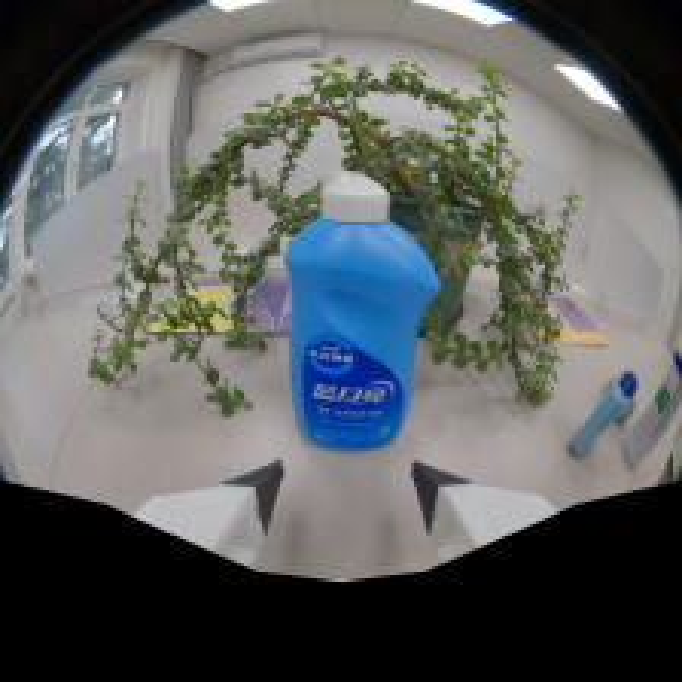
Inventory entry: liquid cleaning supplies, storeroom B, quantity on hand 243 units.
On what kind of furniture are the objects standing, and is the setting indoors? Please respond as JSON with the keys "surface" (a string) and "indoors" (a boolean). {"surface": "table", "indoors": true}
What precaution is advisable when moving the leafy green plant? Avoid snapping its trailing branches.
At what distance from the camera does the table at [153, 442] appear? Answer in a sentence. From the lens, the table at [153, 442] is about 19.1 centimetres away.
I'd like the distance from the camera to the spot at [388, 537]. Answer in a sentence. The camera is separated from the spot at [388, 537] by 14.7 centimetres.
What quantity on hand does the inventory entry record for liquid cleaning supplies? 243 units
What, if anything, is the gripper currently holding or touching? The gripper is not holding or touching anything.
